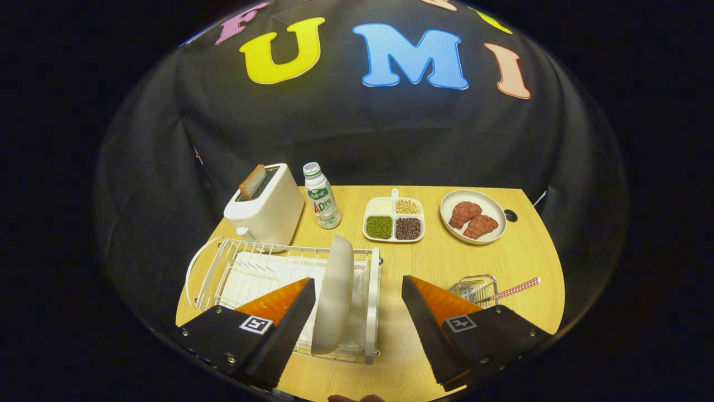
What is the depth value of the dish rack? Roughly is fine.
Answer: I'd say 39 cm.
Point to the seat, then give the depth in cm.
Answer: No seat in view, so I can't say.
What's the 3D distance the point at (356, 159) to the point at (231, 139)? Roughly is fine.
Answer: Roughly 52 cm in a straight line.
